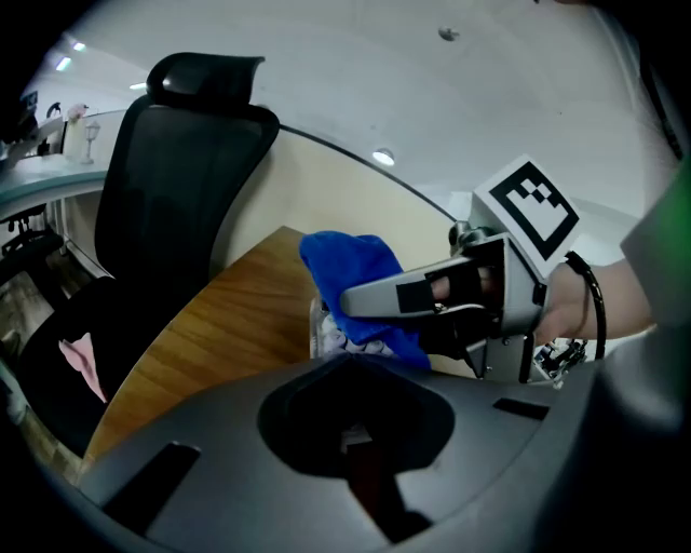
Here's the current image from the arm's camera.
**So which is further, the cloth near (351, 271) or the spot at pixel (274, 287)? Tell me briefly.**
That's the spot at pixel (274, 287).

